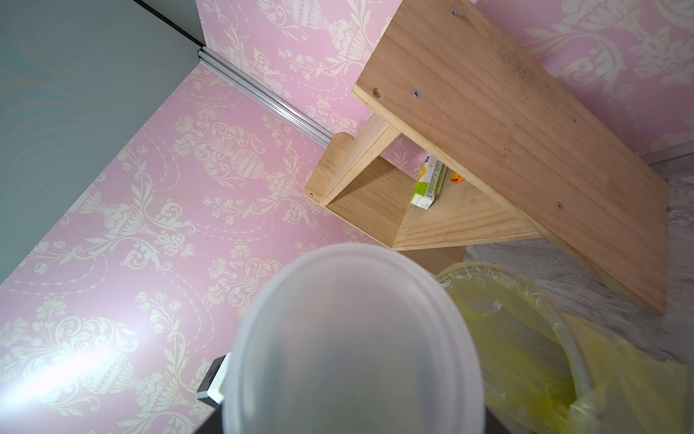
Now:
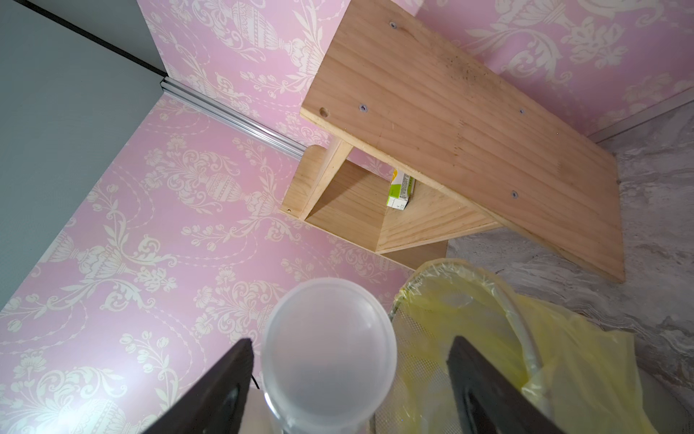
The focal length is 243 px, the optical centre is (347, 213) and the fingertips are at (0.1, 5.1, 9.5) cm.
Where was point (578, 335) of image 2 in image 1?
[624, 361]
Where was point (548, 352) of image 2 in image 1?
[600, 373]
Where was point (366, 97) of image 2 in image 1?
[420, 84]
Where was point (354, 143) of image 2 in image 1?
[402, 129]
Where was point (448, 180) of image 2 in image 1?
[494, 181]
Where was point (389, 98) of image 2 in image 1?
[443, 88]
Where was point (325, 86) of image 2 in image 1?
[381, 66]
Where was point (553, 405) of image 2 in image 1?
[605, 427]
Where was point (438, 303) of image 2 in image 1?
[463, 308]
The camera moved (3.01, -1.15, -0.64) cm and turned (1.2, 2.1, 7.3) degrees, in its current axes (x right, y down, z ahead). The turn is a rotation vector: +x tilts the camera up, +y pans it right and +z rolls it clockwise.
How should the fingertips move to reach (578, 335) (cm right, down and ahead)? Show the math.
In image 1: (624, 361)
Lens distortion: small
Without the rotation = (624, 361) rotated by (-1.2, -2.1, -7.3) degrees = (623, 327)
Disparity in x = 623 - 578 = 45 px
Pixels from centre = 623 - 347 = 276 px
Depth = (focal length · move right - pixels from centre · move ahead) / disparity = (243 · 3.01 - 276 · (-0.64)) / 45 = (731.43 - (-176.64)) / 45 = 908.07 / 45 = 20.2 cm
Right of the camera ≈ 19.2 cm
Down from the camera ≈ 9.5 cm
Offset = (right, down, depth) - fingertips = (19.2, 9.5, 20.2) - (0.1, 5.1, 9.5) = (19.1, 4.4, 10.7) cm
Would closing now pinch that exact spot? no
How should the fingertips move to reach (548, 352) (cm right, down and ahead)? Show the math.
In image 1: (600, 373)
Lens distortion: small
Without the rotation = (600, 373) rotated by (-1.2, -2.1, -7.3) degrees = (603, 342)
Disparity in x = 603 - 548 = 55 px
Pixels from centre = 603 - 347 = 256 px
Depth = (focal length · move right - pixels from centre · move ahead) / disparity = (243 · 3.01 - 256 · (-0.64)) / 55 = (731.43 - (-163.84)) / 55 = 895.27 / 55 = 16.3 cm
Right of the camera ≈ 13.5 cm
Down from the camera ≈ 8.7 cm
Offset = (right, down, depth) - fingertips = (13.5, 8.7, 16.3) - (0.1, 5.1, 9.5) = (13.4, 3.6, 6.8) cm
Would closing now pinch that exact spot? no
